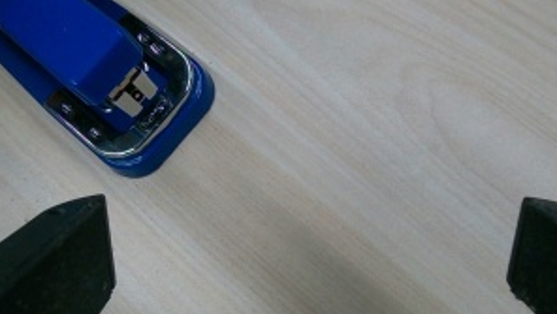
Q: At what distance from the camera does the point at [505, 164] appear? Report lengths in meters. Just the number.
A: 0.162
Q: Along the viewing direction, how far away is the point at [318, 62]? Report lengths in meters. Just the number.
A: 0.180
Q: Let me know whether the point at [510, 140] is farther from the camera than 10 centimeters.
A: yes
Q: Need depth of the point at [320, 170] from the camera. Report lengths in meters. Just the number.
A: 0.168
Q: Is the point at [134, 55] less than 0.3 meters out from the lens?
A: yes
